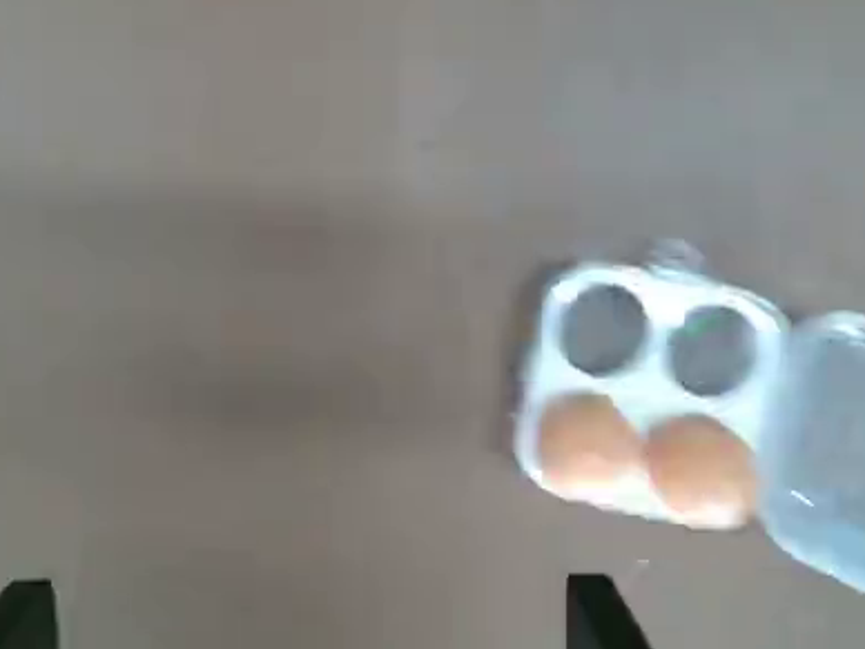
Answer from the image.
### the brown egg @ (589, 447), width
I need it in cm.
The brown egg @ (589, 447): about 4.2 centimetres.

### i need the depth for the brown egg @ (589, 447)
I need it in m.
0.360 metres.

